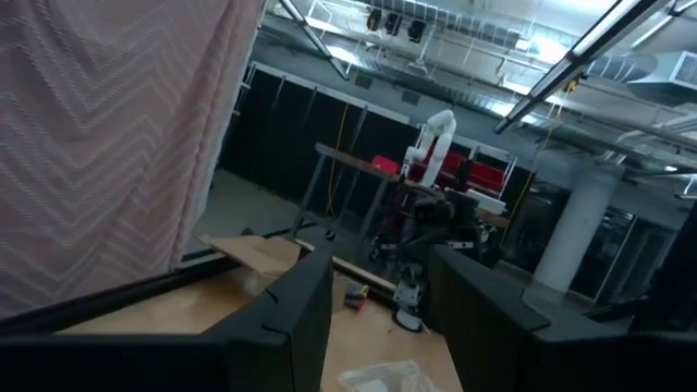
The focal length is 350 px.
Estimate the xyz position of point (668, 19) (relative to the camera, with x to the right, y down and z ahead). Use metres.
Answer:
(2.317, -1.318, 2.557)

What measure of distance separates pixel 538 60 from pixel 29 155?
3.71 meters

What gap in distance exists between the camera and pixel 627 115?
3.58m

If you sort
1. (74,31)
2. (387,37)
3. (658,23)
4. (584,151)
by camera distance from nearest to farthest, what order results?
(74,31) < (658,23) < (387,37) < (584,151)

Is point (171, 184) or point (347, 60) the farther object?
point (347, 60)

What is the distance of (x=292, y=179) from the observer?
4.10m

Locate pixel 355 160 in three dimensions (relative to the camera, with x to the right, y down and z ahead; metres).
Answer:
(0.039, -0.333, 3.039)

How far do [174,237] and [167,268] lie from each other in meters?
0.12

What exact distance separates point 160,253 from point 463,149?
13.152ft

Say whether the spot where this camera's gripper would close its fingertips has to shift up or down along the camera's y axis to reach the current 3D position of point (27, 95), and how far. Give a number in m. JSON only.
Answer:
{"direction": "up", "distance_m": 0.242}

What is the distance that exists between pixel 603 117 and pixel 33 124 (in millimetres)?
4478

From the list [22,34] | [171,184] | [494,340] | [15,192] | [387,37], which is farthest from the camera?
[387,37]

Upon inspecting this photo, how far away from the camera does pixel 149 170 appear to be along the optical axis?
1195 mm

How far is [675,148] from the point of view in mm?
3737

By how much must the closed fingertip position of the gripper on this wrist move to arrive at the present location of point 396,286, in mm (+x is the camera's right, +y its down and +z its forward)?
(101, 192, 742)

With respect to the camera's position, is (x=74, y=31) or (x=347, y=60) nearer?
(x=74, y=31)

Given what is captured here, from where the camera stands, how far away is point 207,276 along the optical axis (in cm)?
57.4

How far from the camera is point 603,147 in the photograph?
414.1 cm

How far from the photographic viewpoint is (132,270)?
1.27m

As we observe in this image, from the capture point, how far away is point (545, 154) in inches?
173.69

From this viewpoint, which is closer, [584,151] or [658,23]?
[658,23]

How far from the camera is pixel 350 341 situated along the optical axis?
0.55m

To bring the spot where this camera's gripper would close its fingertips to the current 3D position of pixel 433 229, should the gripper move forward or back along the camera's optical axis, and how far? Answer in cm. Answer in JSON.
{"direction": "forward", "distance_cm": 50.9}

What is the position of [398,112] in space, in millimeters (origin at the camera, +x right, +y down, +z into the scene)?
(588, -1084, 4413)

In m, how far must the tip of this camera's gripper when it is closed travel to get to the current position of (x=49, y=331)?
0.40

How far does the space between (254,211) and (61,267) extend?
113.10 inches

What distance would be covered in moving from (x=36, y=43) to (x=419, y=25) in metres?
3.79
